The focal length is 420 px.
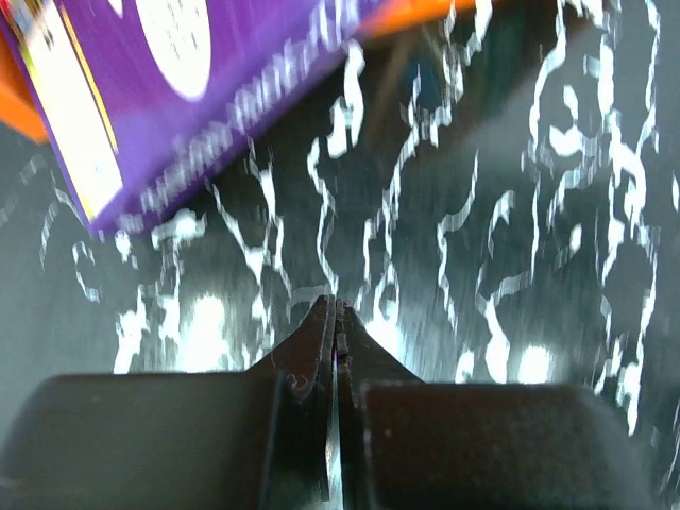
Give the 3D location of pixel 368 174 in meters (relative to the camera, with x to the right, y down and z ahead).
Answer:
(0.012, -0.038, 0.190)

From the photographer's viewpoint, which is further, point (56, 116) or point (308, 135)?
point (308, 135)

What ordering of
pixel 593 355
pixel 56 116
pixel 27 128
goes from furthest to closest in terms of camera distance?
pixel 593 355, pixel 27 128, pixel 56 116

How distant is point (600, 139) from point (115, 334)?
243mm

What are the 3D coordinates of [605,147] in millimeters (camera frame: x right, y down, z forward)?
(131, -56, 203)

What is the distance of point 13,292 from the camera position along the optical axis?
169mm

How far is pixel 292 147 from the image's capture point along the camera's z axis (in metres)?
0.187

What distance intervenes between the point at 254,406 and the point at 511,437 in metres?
0.026

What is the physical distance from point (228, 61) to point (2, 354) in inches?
5.99

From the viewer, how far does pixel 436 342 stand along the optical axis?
185mm

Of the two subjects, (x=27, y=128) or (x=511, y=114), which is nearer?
(x=27, y=128)

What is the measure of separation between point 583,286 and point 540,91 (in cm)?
9.7

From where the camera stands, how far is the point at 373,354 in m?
0.094

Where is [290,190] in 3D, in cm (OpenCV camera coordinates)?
(-2.3, -3.0, 18.5)

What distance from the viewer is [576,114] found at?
204 millimetres

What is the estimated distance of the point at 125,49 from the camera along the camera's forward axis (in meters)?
0.123

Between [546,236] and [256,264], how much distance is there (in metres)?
0.136

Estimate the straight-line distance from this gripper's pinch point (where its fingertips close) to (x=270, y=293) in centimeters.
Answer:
4.2

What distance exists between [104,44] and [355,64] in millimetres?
108

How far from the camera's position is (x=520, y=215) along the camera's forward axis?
0.195 meters

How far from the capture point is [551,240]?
19.5 cm

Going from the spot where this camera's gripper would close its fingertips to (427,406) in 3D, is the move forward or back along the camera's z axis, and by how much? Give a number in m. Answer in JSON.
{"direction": "back", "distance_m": 0.108}

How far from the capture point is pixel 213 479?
4.0 cm

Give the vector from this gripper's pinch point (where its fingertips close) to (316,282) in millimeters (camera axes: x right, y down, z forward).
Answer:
(-9, -9, 33)

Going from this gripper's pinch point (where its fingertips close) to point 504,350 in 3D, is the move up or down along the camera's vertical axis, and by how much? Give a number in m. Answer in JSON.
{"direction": "down", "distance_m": 0.022}

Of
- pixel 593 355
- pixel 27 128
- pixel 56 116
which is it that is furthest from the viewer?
pixel 593 355

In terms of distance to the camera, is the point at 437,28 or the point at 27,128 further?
the point at 437,28
